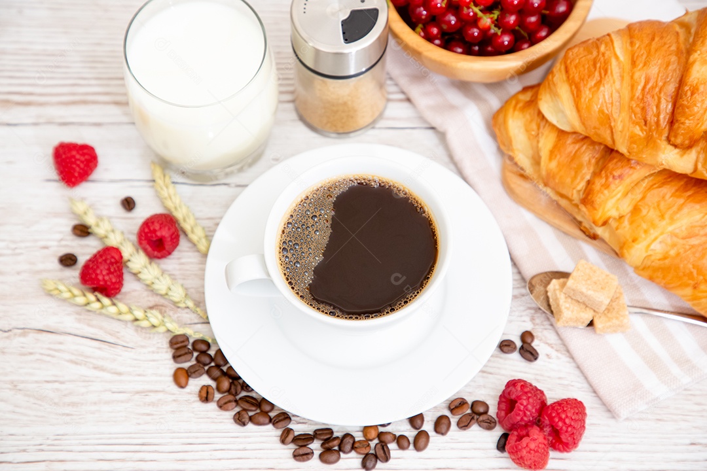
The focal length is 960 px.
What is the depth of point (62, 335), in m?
0.507
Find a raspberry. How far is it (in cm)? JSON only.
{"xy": [520, 403], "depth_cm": 47.3}
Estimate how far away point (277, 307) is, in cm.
48.1
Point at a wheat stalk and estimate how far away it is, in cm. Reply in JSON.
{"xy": [118, 309], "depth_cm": 49.8}
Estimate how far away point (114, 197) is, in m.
0.540
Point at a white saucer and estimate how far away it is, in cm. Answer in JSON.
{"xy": [361, 358], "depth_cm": 46.7}
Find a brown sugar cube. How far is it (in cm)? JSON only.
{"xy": [591, 286], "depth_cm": 48.8}
